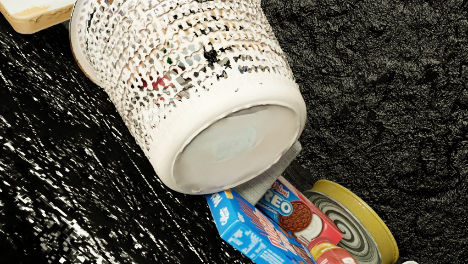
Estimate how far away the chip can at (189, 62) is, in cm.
90.9
